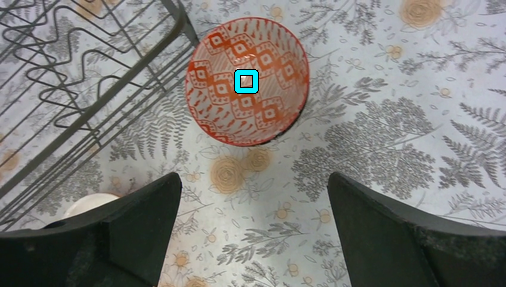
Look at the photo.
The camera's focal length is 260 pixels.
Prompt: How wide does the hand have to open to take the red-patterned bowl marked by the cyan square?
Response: 118 mm

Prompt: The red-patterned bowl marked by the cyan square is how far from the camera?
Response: 282 mm

